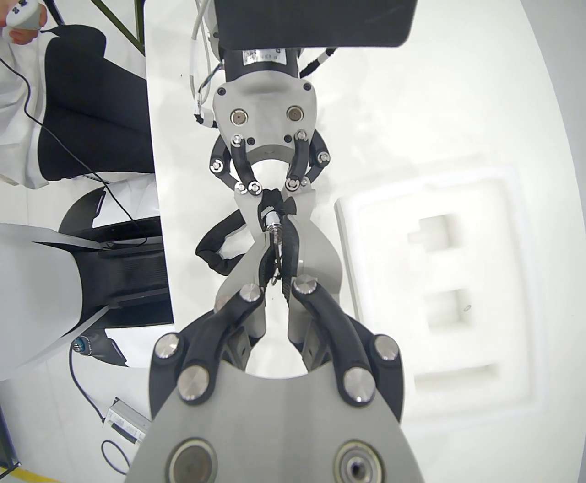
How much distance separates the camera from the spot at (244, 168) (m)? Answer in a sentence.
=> Its depth is about 0.149 m.
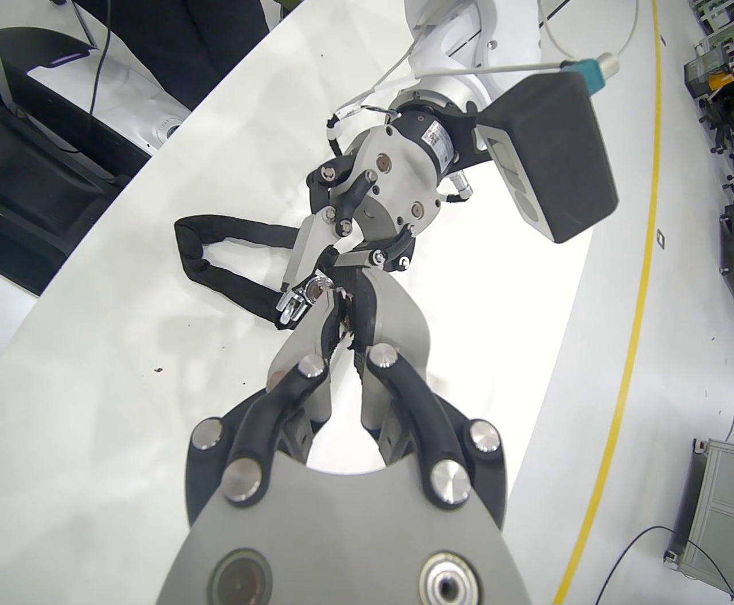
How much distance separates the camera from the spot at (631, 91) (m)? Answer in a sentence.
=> Its depth is about 1.900 m.
